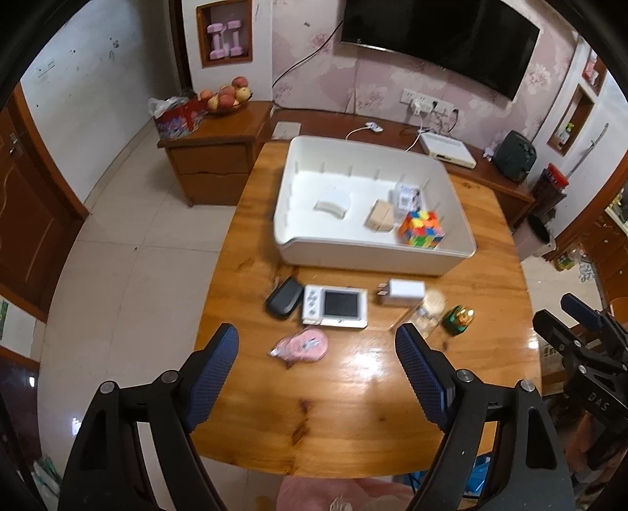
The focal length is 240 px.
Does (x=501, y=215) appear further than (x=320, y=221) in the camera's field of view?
Yes

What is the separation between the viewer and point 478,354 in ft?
1.045

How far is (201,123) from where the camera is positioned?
89.8 centimetres

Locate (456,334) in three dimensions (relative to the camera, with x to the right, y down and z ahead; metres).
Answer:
(0.226, 0.113, 0.326)

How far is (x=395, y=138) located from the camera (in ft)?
3.615

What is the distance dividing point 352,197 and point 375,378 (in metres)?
0.326

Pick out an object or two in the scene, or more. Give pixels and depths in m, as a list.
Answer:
- dark screen (336, 307): 0.321 m
- black pouch (284, 300): 0.319 m
- wooden desk (353, 393): 0.288 m
- white charger plug (404, 291): 0.318 m

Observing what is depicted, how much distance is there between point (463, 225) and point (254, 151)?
0.880 meters

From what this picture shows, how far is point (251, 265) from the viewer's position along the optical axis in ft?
1.209

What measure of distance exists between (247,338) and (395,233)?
12.00 inches

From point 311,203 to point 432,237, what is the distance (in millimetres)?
225

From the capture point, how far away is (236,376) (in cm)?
28.6

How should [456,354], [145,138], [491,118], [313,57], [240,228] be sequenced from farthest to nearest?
1. [145,138]
2. [491,118]
3. [313,57]
4. [240,228]
5. [456,354]

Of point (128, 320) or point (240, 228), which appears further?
point (128, 320)

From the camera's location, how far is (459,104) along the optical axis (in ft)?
3.296

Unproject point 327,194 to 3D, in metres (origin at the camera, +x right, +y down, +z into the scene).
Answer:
(0.023, -0.125, 0.423)

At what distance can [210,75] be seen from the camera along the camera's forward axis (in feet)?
2.889

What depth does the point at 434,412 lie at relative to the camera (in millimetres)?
66
